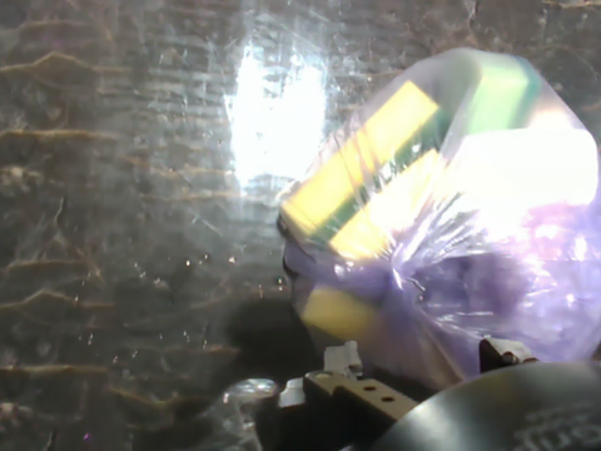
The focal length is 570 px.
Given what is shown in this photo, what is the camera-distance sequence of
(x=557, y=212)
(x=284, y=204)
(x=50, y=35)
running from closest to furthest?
(x=557, y=212), (x=284, y=204), (x=50, y=35)

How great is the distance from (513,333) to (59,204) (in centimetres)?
27.8

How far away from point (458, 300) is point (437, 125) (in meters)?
0.092

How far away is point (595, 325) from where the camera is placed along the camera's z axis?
27.0 centimetres

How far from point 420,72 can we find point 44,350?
0.934 ft

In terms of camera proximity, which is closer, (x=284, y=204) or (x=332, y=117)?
(x=284, y=204)

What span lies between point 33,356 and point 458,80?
304 millimetres

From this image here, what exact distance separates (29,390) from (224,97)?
0.731ft

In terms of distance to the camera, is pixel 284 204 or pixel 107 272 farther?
pixel 107 272

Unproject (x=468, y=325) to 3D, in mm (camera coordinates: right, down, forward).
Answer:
(78, 46, 262)

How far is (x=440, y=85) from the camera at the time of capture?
0.303 metres

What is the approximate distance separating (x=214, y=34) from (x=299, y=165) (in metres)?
0.100

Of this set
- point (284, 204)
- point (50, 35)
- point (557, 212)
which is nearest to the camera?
point (557, 212)

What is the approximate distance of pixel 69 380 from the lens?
1.202ft

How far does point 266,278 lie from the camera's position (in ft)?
1.228

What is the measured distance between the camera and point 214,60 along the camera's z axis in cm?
36.9

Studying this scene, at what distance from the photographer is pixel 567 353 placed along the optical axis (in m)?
0.268

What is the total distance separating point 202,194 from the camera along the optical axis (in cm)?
37.0

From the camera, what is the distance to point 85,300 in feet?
1.201

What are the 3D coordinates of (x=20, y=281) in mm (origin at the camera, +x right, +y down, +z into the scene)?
(-175, 35, 363)

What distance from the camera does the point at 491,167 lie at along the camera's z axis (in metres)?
0.266

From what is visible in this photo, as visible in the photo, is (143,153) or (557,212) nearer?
(557,212)

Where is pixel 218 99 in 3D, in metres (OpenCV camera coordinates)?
(-0.053, -0.081, 0.370)
